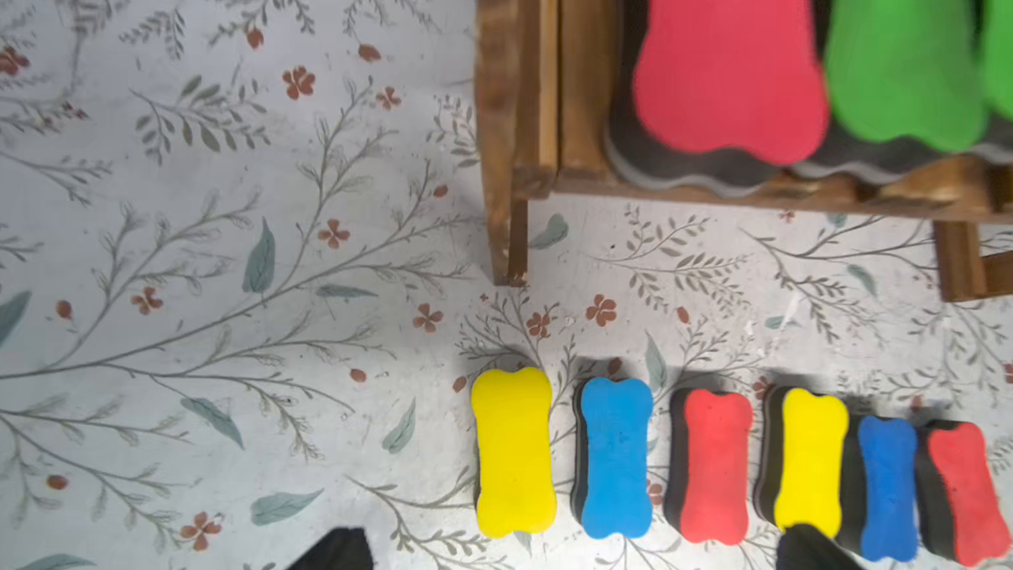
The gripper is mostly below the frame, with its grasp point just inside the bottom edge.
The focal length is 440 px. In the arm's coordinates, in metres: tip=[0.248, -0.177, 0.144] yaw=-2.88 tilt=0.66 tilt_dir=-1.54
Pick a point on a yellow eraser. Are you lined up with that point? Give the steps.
Yellow eraser: pixel (512, 399)
Spot straight below the gripper: (524, 456)
Offset right in the image ≈ -0.006 m
Offset up in the image ≈ 0.024 m
Image right, in the arm's axes = (cos(yaw), sin(yaw)) = (cos(-2.88), sin(-2.88)) = (-0.966, -0.259)
Image up, in the arm's axes = (-sin(yaw), cos(yaw)) = (0.259, -0.966)
Move = offset right * image right + offset up * image up = -0.006 * (-0.966, -0.259) + 0.024 * (0.259, -0.966) = (0.012, -0.022) m
Goal = tip + move = (0.248, -0.177) + (0.012, -0.022) = (0.260, -0.199) m
Distance to move = sqrt(0.012^2 + (-0.022)^2) = 0.025 m
Lined up (within 0.02 m)? 0.025 >= 0.02, so no
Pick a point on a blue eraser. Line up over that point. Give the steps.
Blue eraser: pixel (886, 437)
Spot straight below the gripper: (524, 456)
Offset right in the image ≈ 0.195 m
Offset up in the image ≈ 0.004 m
Image right, in the arm's axes = (cos(yaw), sin(yaw)) = (cos(-2.88), sin(-2.88)) = (-0.966, -0.259)
Image up, in the arm's axes = (-sin(yaw), cos(yaw)) = (0.259, -0.966)
Move = offset right * image right + offset up * image up = 0.195 * (-0.966, -0.259) + 0.004 * (0.259, -0.966) = (-0.187, -0.054) m
Goal = tip + move = (0.248, -0.177) + (-0.187, -0.054) = (0.061, -0.231) m
Distance to move = sqrt((-0.187)^2 + (-0.054)^2) = 0.195 m
Already lined up (within 0.02 m)? 0.195 >= 0.02, so no
